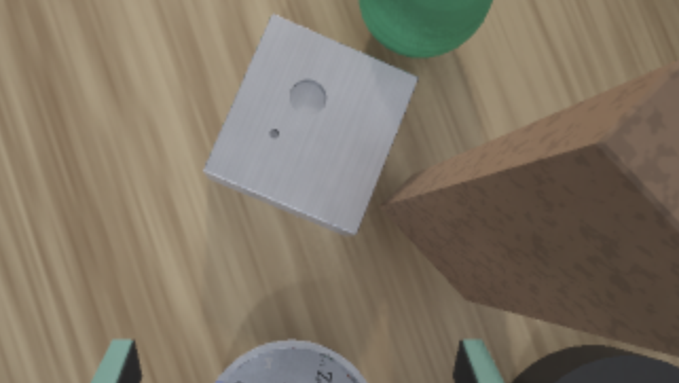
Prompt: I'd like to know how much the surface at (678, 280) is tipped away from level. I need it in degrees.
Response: 90

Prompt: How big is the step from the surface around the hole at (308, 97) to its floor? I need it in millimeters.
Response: 5

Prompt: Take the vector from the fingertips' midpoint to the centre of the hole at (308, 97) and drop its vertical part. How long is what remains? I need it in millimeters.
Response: 92

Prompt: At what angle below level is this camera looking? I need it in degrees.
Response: 79

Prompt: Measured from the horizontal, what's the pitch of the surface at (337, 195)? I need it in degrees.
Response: 0

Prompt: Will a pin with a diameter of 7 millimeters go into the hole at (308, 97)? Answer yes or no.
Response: Yes

